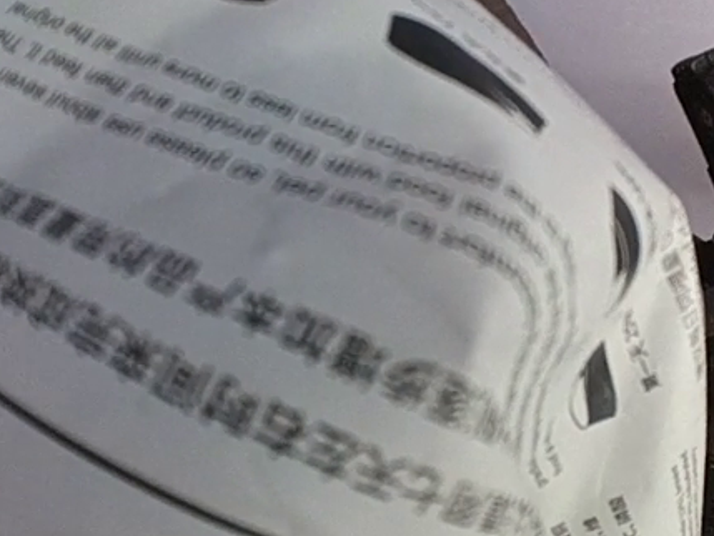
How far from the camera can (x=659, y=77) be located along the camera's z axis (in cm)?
46.5

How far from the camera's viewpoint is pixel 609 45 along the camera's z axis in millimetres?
480

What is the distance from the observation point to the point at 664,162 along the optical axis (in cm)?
49.5

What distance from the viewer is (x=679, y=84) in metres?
0.177
